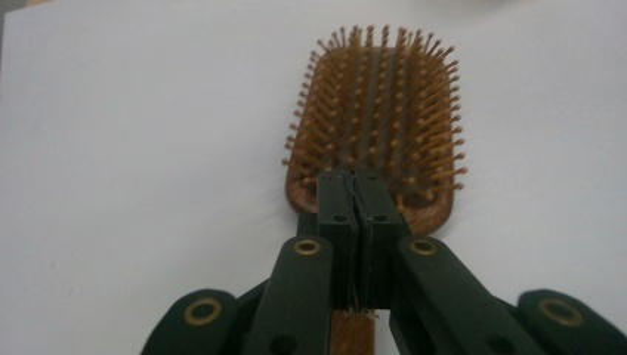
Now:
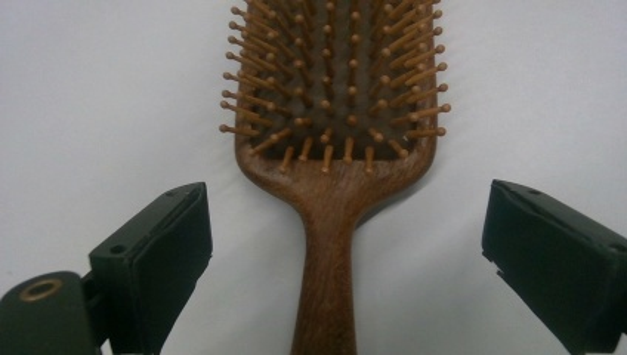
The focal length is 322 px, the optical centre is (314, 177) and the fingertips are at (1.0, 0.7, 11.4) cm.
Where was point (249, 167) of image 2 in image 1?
[296, 200]
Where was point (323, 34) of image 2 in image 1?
[374, 104]
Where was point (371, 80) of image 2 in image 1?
[406, 144]
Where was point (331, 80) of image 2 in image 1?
[377, 136]
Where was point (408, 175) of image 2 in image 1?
[430, 222]
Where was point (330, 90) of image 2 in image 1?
[375, 144]
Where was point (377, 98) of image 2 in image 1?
[410, 155]
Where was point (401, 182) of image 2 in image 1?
[423, 227]
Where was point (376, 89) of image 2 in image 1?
[409, 149]
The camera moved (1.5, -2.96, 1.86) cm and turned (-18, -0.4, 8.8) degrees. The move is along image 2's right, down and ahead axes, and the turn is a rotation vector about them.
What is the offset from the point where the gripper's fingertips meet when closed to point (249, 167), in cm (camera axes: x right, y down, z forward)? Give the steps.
Same point in image 1: (296, 200)
Lens distortion: small
With the camera's turn undone = (296, 200) rotated by (18, 0.4, -8.8) degrees = (294, 100)
Disparity in y = 100 - 167 = -67 px
Pixels from centre = 100 - 177 = -77 px
Depth = (focal length * move down - pixels from centre * move ahead) / disparity = (322 * (-2.96) - (-77) * 1.86) / (-67) = (-953.12 - (-143.22)) / (-67) = -809.9 / (-67) = 12.1 cm
Right of the camera = (x - centre x) * depth / focal length = (249 - 314) * 12.1 / 322 = -2.4 cm
Down from the camera = (y - centre y) * depth / focal length = (167 - 177) * 12.1 / 322 = -0.4 cm
Offset = (right, down, depth) - fingertips = (-2.4, -0.4, 12.1) - (1.0, 0.7, 11.4) = (-3.4, -1.1, 0.7) cm
Between the fingers? maybe
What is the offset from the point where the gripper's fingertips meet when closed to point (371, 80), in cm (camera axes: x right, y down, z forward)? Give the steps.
Same point in image 1: (406, 144)
Lens distortion: small
With the camera's turn undone = (406, 144) rotated by (18, 0.4, -8.8) degrees = (402, 19)
Disparity in y = 19 - 80 = -61 px
Pixels from centre = 19 - 177 = -158 px
Depth = (focal length * move down - pixels from centre * move ahead) / disparity = (322 * (-2.96) - (-158) * 1.86) / (-61) = (-953.12 - (-293.88)) / (-61) = -659.24 / (-61) = 10.8 cm
Right of the camera = (x - centre x) * depth / focal length = (371 - 314) * 10.8 / 322 = 1.9 cm
Down from the camera = (y - centre y) * depth / focal length = (80 - 177) * 10.8 / 322 = -3.3 cm
Offset = (right, down, depth) - fingertips = (1.9, -3.3, 10.8) - (1.0, 0.7, 11.4) = (0.9, -4.0, -0.6) cm
Between the fingers? no
